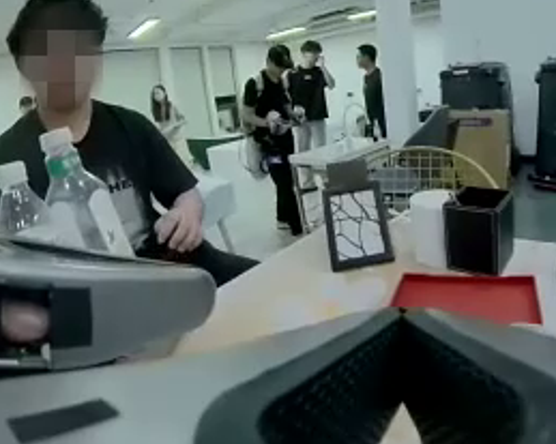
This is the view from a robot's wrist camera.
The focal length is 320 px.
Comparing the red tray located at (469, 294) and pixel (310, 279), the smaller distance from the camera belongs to the red tray located at (469, 294).
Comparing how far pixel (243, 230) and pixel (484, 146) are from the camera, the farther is pixel (243, 230).
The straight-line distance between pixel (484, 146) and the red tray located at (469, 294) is 6.7 ft.
